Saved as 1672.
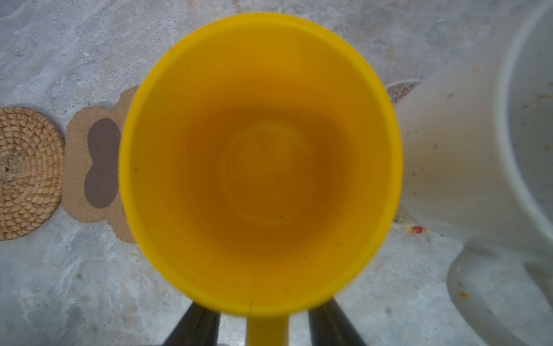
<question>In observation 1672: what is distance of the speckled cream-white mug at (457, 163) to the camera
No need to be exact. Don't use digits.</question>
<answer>seventy-five millimetres</answer>
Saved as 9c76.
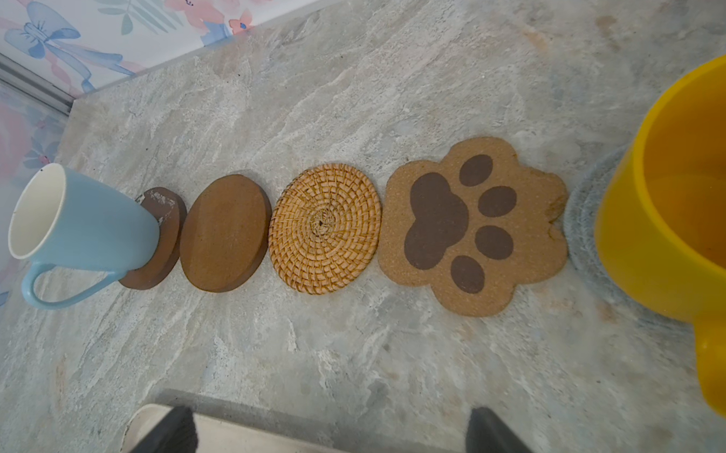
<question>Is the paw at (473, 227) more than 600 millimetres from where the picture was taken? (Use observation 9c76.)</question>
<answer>no</answer>
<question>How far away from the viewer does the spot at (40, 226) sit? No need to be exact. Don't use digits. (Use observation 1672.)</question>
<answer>one hundred sixty-four millimetres</answer>
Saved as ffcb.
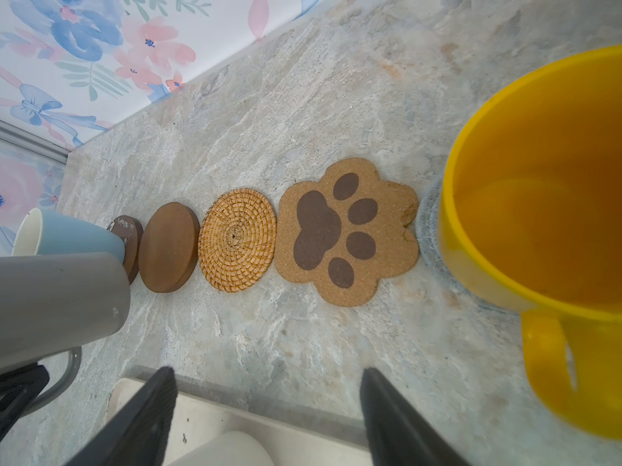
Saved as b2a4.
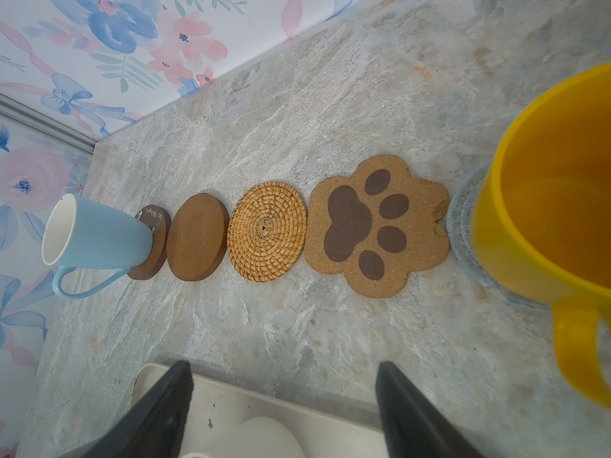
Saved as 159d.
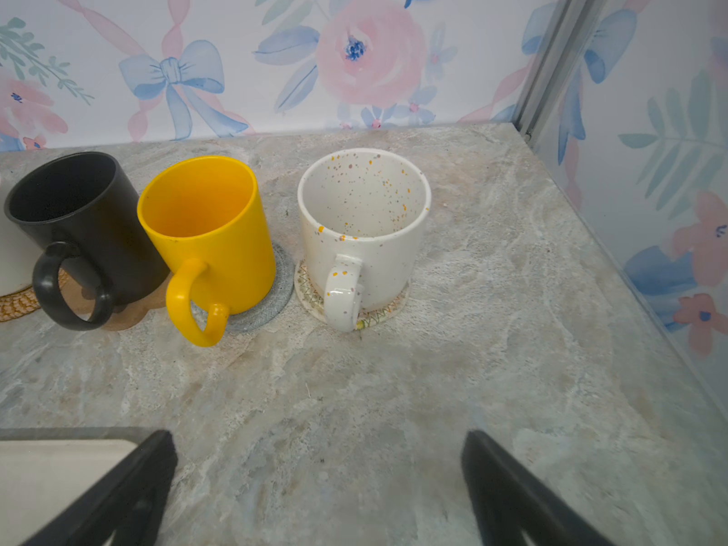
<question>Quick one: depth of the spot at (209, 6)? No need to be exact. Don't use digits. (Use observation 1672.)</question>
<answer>one hundred seventy-two millimetres</answer>
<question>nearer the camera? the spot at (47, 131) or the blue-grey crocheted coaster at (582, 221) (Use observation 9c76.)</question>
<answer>the blue-grey crocheted coaster at (582, 221)</answer>
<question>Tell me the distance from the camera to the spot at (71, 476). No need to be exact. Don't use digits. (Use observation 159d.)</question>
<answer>one hundred seventy-seven millimetres</answer>
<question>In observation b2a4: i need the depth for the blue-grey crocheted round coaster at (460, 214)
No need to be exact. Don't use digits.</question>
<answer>two hundred three millimetres</answer>
